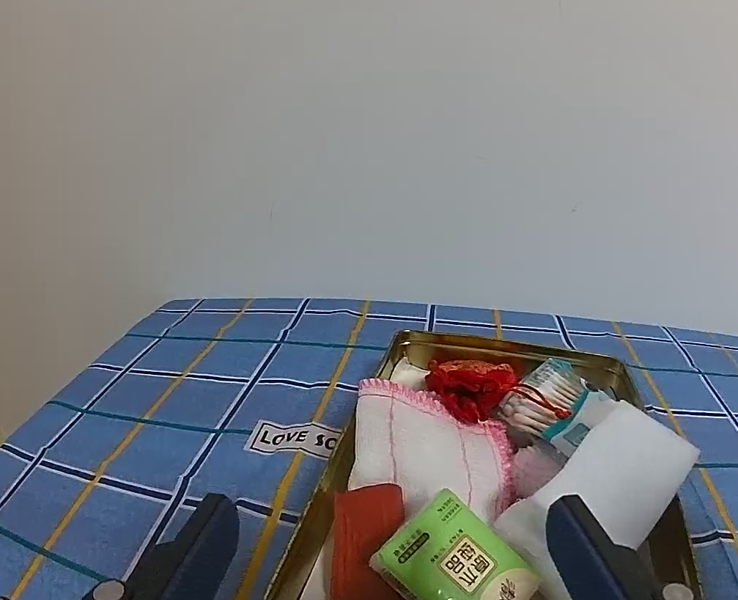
How far is the desk located at (108, 459) from the folded red cloth located at (360, 554)? A rough figure will do. Write numbers in words.
Nine inches
depth from camera for the desk located at (108, 459)
A rough figure will do. Write numbers in words.
Eleven inches
So how far is the tin tray located at (298, 576) from the white sponge block located at (606, 481)? A rough figure will do. Write numbers in words.
Six inches
Please estimate how far the spot at pixel (662, 263) lies from the spot at pixel (450, 408). A rough figure will do. Write numbers in words.
Seventeen inches
Tell me the distance from the viewpoint to the white sponge block located at (606, 481). A rough figure will do. Write numbers in words.
Seven inches
